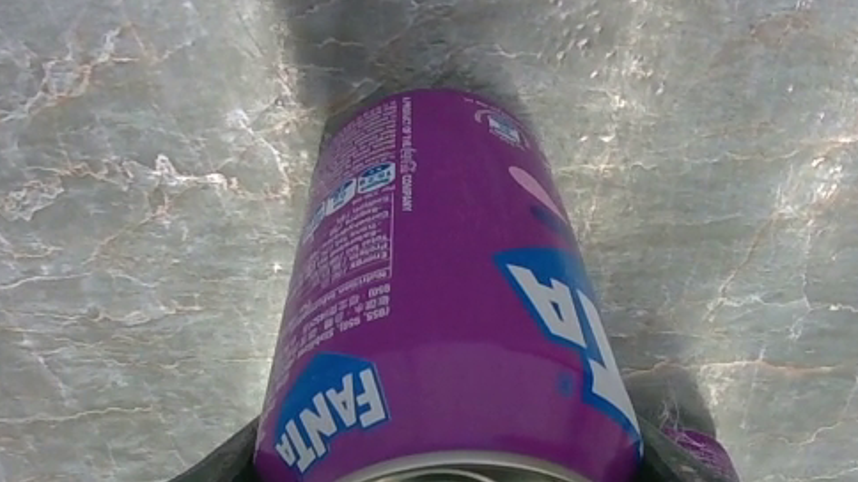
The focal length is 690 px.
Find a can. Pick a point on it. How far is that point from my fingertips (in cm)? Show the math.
Where the fingertips would meet: pixel (451, 421), depth ~ 14.9 cm
Can: pixel (449, 447), depth ~ 9.2 cm
Forward = object depth - fingertip depth = 9.2 - 14.9 = -5.7 cm
Right of the fingertips ~ 0.1 cm
Down from the fingertips ~ -0.4 cm
Total distance = sqrt(forward**2 + right**2 + down**2) = sqrt((-5.7)**2 + 0.1**2 + (-0.4)**2) = 5.7 cm
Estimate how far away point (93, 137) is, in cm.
17.4
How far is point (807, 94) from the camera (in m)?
0.180
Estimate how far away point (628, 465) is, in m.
0.109
